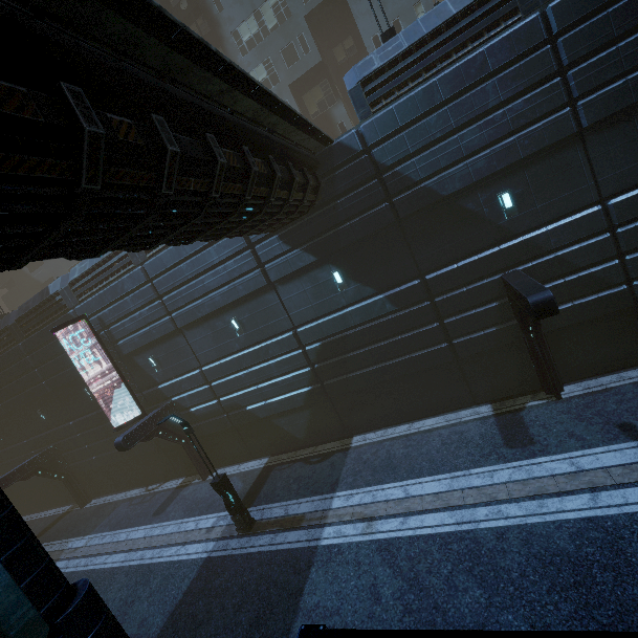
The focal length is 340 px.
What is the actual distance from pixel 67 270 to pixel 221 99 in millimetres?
40063

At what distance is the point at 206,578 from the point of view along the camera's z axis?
38.6 feet

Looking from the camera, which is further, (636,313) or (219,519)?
(219,519)

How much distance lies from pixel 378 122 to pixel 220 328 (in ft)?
37.0

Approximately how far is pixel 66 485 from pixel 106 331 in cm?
1322

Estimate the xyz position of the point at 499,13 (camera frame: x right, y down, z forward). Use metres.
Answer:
(5.56, -9.42, 10.45)

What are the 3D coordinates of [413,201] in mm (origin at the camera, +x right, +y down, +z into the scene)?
(3452, -4275, 12296)

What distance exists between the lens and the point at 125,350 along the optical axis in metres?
18.8

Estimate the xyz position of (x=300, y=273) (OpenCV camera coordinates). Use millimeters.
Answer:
(-811, -1951, 14625)

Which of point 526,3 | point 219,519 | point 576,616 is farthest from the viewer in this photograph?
point 219,519

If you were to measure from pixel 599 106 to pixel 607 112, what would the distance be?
29cm

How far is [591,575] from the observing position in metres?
6.90

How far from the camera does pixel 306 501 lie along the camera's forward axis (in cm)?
1326

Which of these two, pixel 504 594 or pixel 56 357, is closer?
pixel 504 594

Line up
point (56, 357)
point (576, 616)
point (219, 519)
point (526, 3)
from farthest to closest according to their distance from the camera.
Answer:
1. point (56, 357)
2. point (219, 519)
3. point (526, 3)
4. point (576, 616)

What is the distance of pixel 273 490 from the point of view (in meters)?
15.0

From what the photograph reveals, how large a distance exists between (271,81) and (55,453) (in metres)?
31.4

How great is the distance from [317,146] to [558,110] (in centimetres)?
782

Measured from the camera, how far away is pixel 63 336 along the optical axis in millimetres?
19352

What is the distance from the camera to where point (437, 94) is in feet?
36.6

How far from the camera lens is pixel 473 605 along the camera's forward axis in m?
7.36

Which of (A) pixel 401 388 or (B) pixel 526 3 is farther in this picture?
(A) pixel 401 388

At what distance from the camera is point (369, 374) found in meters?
14.8
